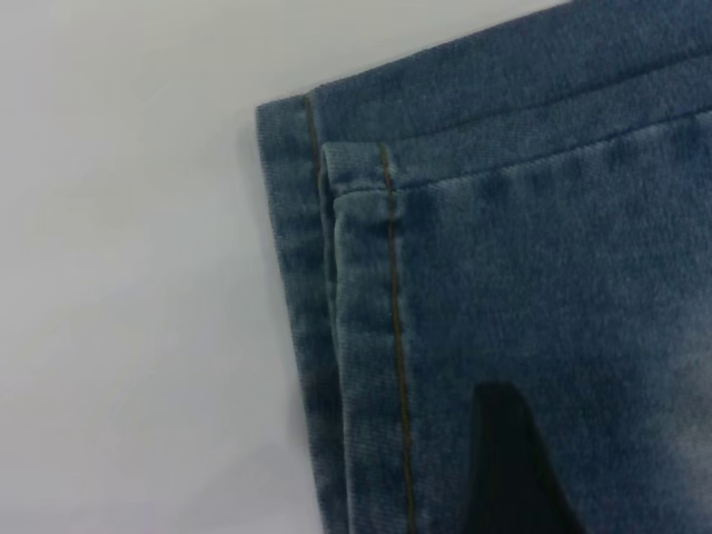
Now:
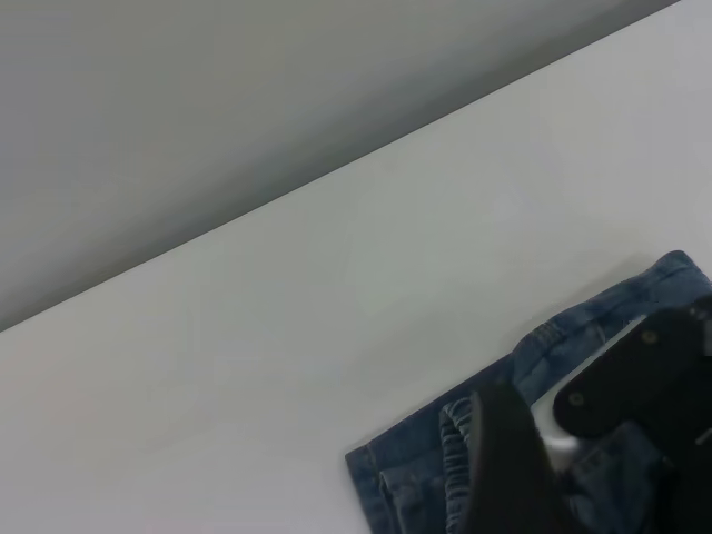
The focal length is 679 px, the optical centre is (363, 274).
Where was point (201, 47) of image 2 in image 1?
out of view
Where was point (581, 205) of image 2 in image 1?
out of view
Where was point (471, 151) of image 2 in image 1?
out of view
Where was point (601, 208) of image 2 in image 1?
out of view
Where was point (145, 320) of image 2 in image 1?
out of view
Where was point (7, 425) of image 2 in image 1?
out of view
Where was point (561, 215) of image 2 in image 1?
out of view
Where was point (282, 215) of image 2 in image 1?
out of view
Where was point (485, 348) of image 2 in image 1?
out of view
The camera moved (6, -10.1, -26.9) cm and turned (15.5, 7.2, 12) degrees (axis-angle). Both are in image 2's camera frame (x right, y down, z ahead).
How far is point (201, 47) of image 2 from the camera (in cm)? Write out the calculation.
Match in image 1: out of view, so can't triangulate
Depth by eye ≈ 39.8 cm
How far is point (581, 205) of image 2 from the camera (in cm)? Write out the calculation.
Match in image 1: out of view, so can't triangulate
Depth by eye ≈ 41.3 cm
